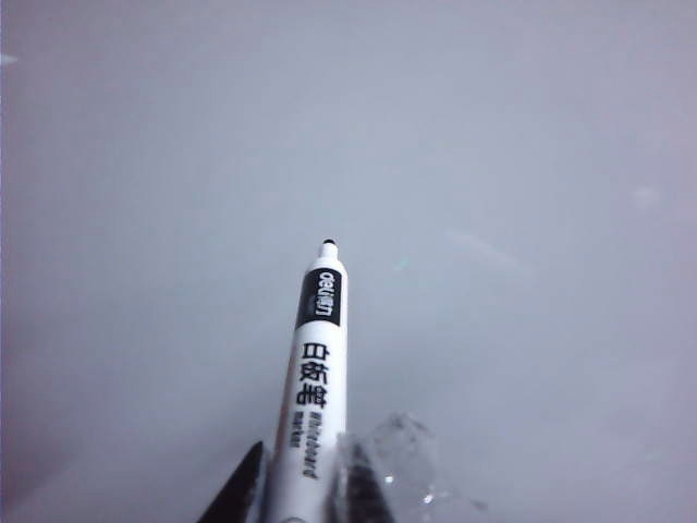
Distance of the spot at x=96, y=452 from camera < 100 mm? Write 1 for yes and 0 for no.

0

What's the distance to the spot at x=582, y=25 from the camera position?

About 313 mm.

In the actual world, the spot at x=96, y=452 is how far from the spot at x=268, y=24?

About 307 mm.

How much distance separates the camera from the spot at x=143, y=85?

About 327 mm.

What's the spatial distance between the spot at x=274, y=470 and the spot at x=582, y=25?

About 331 mm.

